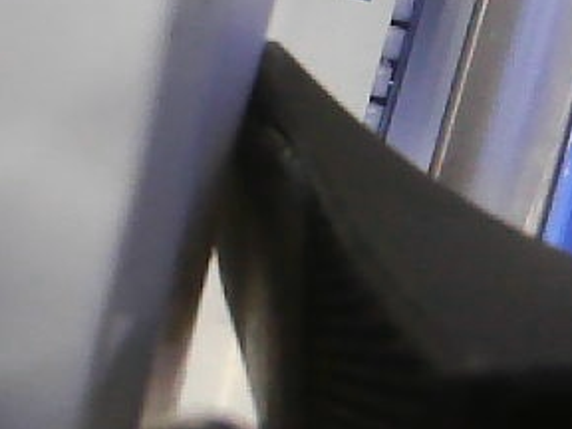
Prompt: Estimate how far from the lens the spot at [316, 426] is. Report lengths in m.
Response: 0.088 m

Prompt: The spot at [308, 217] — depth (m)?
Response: 0.088 m

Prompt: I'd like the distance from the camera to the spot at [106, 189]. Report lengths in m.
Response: 0.083 m

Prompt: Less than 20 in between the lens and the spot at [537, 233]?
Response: Yep

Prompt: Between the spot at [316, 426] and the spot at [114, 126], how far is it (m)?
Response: 0.031 m

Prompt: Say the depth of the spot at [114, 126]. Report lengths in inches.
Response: 3.2 in

